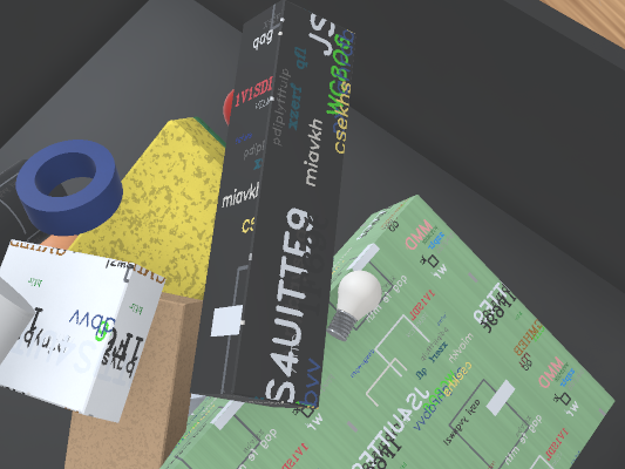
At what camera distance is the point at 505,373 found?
46.2cm

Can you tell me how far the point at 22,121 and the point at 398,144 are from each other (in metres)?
0.29

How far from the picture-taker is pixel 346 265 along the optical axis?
456 millimetres

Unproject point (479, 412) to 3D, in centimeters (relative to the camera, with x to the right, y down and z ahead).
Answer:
(8.8, 9.4, 45.3)

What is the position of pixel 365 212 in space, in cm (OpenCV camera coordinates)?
(3.7, -1.6, 59.0)

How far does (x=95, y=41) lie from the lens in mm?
641

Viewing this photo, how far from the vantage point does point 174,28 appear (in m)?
0.65

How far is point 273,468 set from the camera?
0.41 metres

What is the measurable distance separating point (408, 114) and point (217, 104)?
6.06 inches

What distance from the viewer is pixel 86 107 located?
2.082 feet

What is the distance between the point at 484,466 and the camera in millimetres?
449

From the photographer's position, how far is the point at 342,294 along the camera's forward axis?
16.59 inches

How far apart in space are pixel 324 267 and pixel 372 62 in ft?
0.64

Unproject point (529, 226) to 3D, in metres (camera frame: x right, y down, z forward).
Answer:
(0.148, -0.006, 0.576)

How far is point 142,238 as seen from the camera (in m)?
0.44

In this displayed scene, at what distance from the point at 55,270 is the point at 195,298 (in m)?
0.07
